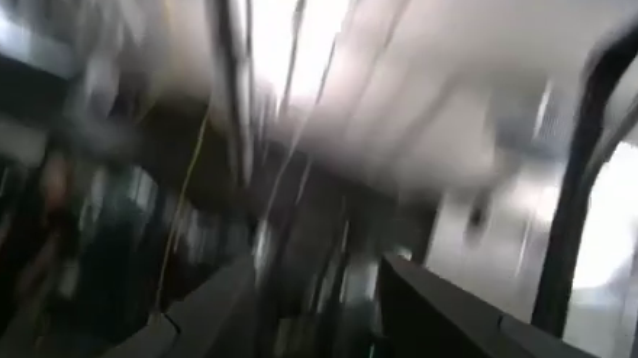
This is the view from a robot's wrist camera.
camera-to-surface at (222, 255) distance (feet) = 15
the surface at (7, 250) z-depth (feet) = 13
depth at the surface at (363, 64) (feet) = 11
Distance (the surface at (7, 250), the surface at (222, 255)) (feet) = 6
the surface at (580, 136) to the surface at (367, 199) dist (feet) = 14
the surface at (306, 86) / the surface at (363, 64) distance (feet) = 2
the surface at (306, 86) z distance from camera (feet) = 12
